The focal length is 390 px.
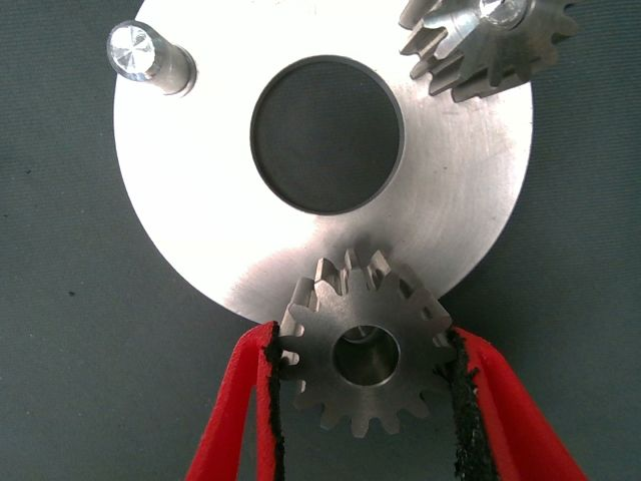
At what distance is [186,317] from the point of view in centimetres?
14.4

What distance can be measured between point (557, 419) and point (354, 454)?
8.6cm

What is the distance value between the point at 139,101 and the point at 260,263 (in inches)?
2.46

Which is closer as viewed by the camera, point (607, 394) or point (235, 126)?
point (235, 126)

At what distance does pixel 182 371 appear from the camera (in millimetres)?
149

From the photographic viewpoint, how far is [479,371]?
0.261 ft

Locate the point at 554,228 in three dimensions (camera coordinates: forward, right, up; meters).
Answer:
(0.139, 0.082, 0.006)

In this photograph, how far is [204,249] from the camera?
0.13m

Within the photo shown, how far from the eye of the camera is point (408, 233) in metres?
0.13

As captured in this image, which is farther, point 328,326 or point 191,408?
point 191,408

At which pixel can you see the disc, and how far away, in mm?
(201, 214), 128 mm

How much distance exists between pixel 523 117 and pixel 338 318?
0.291 feet

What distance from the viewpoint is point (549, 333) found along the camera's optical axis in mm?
149

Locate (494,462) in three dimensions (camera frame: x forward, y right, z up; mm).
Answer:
(64, 28, -36)

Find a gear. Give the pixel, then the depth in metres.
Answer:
(363, 353), 0.100 metres

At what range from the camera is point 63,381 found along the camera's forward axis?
0.485ft

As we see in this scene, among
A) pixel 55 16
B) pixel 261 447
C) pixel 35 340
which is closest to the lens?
pixel 261 447

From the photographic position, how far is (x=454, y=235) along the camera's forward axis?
0.13m

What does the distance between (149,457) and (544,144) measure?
7.54 inches
